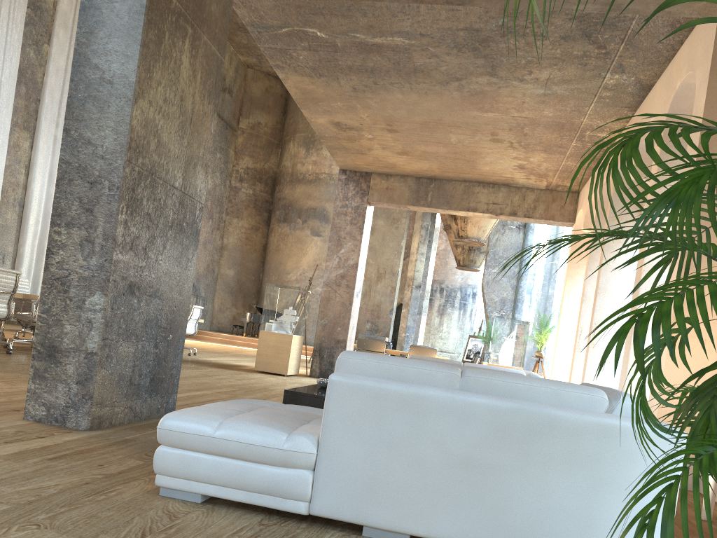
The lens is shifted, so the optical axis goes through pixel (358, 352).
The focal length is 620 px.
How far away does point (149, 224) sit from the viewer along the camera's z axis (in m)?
4.01

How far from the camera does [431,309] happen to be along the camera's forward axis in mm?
24363

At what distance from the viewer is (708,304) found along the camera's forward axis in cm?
472

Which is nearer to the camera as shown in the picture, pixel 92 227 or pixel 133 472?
pixel 133 472

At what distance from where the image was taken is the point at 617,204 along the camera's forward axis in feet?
25.5

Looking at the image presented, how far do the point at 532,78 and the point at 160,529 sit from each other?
20.6 feet

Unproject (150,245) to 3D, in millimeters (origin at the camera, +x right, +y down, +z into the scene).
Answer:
(-1373, -705, 4069)

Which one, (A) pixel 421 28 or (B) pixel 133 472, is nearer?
(B) pixel 133 472

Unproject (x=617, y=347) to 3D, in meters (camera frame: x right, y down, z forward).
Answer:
(0.51, -0.01, 1.21)

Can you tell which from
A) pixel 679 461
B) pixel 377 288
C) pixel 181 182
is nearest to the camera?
pixel 679 461

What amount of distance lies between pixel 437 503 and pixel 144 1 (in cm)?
334

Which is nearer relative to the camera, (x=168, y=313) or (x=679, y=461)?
(x=679, y=461)

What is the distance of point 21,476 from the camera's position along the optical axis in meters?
2.57

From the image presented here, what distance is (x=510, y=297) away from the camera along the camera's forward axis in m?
17.0

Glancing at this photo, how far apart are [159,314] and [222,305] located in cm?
2245

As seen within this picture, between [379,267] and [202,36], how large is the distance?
13.9 meters

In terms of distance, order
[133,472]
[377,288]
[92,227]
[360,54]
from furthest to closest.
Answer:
1. [377,288]
2. [360,54]
3. [92,227]
4. [133,472]

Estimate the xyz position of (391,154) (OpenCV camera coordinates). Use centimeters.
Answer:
(53, -321, 998)

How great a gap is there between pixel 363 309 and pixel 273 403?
592 inches

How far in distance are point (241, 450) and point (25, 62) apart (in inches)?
600

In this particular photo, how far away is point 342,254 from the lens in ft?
37.0

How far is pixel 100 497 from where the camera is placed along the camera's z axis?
2452mm

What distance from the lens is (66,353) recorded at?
371 cm
